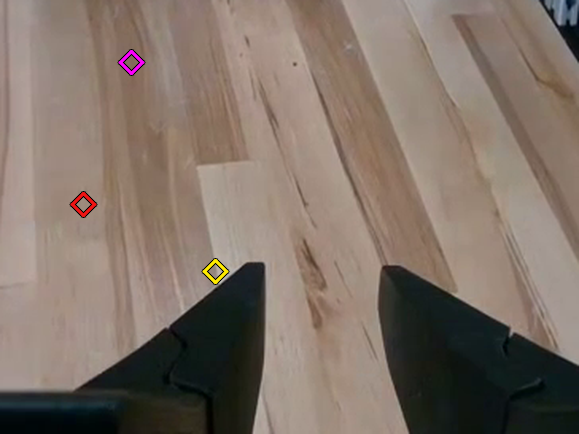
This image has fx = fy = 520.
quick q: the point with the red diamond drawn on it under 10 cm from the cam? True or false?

False

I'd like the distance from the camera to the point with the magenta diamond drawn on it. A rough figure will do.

The point with the magenta diamond drawn on it has a depth from the camera of 33 cm.

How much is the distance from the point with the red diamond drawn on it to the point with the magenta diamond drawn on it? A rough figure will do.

From the point with the red diamond drawn on it to the point with the magenta diamond drawn on it it is 11 cm.

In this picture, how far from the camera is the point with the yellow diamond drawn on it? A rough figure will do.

The photo places the point with the yellow diamond drawn on it at a depth of 27 cm.

